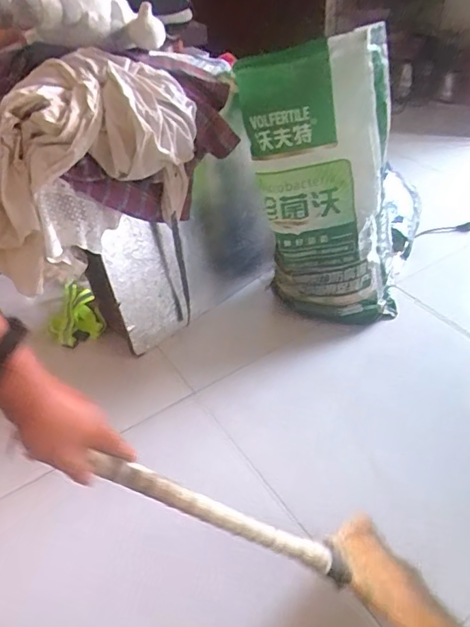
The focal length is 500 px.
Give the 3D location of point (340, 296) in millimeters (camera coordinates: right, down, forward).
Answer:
(302, -50, 1443)

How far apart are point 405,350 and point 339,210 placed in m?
0.480

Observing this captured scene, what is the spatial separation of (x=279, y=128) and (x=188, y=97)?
0.767ft

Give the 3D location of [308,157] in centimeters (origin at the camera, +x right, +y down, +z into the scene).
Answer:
(18.7, -39.7, 128.1)

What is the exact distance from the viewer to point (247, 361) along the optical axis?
1.546 meters

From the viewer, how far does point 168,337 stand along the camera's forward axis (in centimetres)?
157.6

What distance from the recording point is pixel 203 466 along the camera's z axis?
4.176ft

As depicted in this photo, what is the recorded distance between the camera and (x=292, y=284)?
145.3 centimetres

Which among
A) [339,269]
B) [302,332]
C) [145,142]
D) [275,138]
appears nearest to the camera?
[145,142]

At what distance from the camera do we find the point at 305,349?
4.989 ft

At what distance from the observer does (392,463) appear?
135.7cm

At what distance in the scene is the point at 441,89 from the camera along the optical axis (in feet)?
8.191

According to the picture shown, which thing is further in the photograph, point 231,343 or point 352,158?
point 231,343

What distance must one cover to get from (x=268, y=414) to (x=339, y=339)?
1.023ft

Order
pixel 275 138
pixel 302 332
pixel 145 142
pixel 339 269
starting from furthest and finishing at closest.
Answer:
pixel 302 332 → pixel 339 269 → pixel 275 138 → pixel 145 142

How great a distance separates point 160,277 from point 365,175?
2.036ft

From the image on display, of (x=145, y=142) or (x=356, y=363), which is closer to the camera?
(x=145, y=142)

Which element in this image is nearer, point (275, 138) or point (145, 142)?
point (145, 142)

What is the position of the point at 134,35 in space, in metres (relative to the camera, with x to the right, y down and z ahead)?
(-0.241, -0.670, 1.214)

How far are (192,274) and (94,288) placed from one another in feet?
1.008

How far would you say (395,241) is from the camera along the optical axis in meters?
1.599

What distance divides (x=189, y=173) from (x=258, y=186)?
19.3 cm

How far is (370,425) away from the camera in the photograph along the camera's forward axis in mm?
1410
